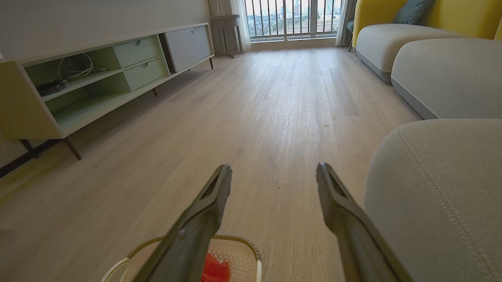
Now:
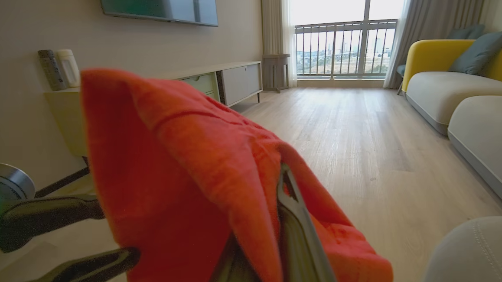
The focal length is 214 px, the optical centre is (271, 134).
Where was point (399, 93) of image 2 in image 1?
[349, 50]
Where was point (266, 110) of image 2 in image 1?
[221, 75]
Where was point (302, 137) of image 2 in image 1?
[259, 97]
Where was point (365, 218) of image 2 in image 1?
[320, 158]
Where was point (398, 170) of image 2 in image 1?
[348, 115]
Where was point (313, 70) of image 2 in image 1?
[266, 32]
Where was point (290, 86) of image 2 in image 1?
[244, 50]
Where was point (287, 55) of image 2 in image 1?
[236, 15]
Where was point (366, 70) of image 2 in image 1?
[318, 29]
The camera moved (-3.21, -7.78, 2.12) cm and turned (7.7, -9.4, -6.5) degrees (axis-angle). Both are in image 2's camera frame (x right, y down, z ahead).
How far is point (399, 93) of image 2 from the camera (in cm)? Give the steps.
In image 1: (349, 50)
Lens distortion: small
With the camera's turn undone = (349, 50) rotated by (-7.7, 9.4, 6.5) degrees = (395, 88)
Disparity in y = 88 − 93 = -5 px, too small to triangulate
Depth by eye ≈ 283.9 cm
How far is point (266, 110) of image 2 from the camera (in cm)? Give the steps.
In image 1: (221, 75)
Lens distortion: small
With the camera's turn undone = (221, 75) rotated by (-7.7, 9.4, 6.5) degrees = (263, 103)
Disparity in y = 103 − 110 = -7 px, too small to triangulate
Depth by eye ≈ 245.5 cm
